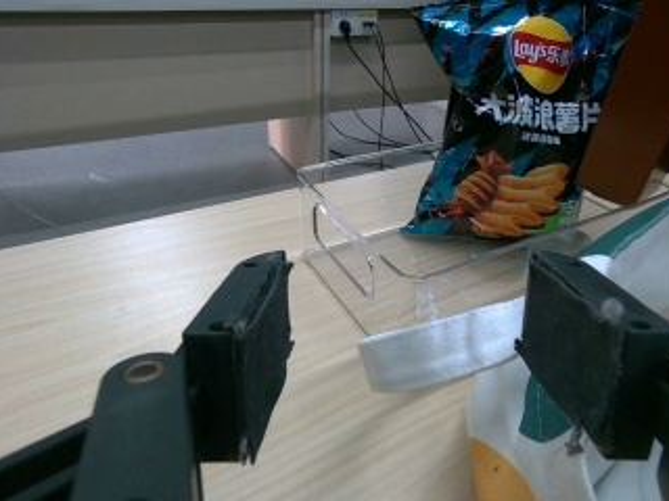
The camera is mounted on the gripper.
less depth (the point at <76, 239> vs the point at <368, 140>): the point at <76, 239>
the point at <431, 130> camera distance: 1.891 metres
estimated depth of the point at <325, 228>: 0.424 metres
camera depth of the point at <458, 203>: 0.364 metres
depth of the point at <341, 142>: 2.016 metres
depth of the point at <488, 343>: 0.167 metres
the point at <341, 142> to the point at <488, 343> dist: 1.918 metres
